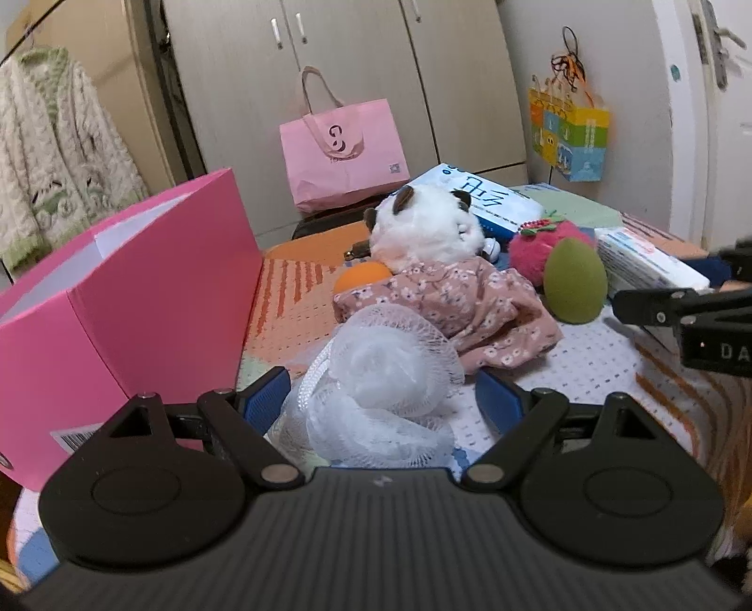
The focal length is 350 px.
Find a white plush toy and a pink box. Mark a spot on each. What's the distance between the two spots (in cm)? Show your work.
White plush toy: at (421, 223), depth ≈ 20.9 cm
Pink box: at (144, 304), depth ≈ 12.2 cm
Gap across the image ≈ 13.1 cm
Depth gap = 20.9 − 12.2 = 8.7 cm
Straight-line distance = √(gap across the image² + depth gap²) = √(13.1² + 8.7²) = 15.7 cm
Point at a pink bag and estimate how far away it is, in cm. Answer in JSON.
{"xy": [343, 155], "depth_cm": 88.3}
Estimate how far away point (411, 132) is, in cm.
100.9
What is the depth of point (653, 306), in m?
0.128
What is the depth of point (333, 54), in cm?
85.3
